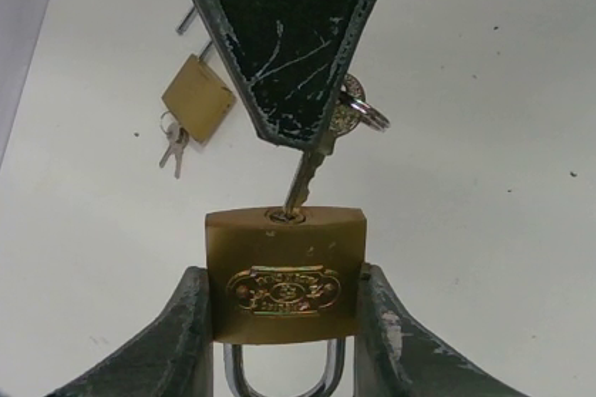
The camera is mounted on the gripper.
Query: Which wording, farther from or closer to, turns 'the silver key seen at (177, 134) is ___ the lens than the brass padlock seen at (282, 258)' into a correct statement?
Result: Farther from
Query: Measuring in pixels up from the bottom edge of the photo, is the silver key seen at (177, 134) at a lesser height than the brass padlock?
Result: No
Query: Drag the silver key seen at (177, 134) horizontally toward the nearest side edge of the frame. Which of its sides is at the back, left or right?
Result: Right
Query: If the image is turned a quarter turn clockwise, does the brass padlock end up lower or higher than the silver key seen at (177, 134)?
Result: Lower
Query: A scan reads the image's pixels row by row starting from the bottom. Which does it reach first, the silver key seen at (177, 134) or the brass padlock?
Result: The brass padlock
